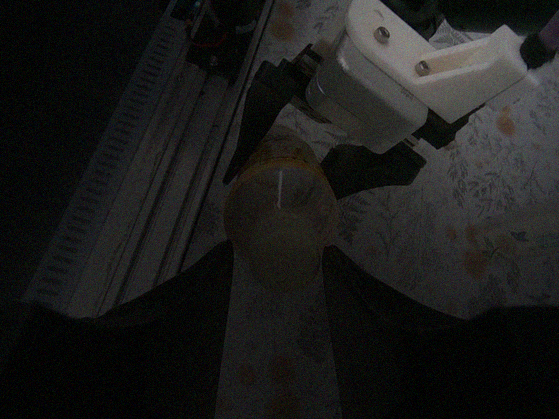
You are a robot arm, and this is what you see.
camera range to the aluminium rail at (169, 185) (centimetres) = 39.6
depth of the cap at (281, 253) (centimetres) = 14.3
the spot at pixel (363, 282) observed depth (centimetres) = 10.0
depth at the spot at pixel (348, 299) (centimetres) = 9.5
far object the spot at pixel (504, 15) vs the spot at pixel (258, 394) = spot at pixel (258, 394)
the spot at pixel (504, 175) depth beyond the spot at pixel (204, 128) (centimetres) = 11.6
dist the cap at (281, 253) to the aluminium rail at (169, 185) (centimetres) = 28.8
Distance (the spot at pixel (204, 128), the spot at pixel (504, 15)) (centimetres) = 33.5
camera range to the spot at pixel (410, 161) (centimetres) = 19.0
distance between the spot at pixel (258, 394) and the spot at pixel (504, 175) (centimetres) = 49.0
